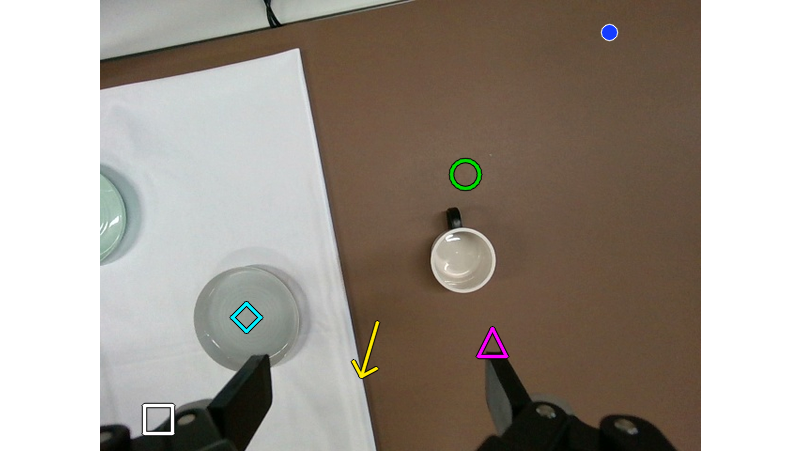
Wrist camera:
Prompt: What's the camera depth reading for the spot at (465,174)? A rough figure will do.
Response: That's 61 centimeters.

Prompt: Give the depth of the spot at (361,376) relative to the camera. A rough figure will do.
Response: Roughly 63 centimeters.

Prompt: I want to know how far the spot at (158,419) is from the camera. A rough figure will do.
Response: Estimated at 65 centimeters.

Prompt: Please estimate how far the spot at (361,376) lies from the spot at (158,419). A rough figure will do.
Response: Close to 38 centimeters.

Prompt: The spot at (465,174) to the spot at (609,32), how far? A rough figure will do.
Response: About 32 centimeters, straight-line.

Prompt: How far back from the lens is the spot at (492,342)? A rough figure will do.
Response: About 62 centimeters.

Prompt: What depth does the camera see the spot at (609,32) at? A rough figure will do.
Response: Around 58 centimeters.

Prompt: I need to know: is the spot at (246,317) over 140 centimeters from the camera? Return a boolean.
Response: False

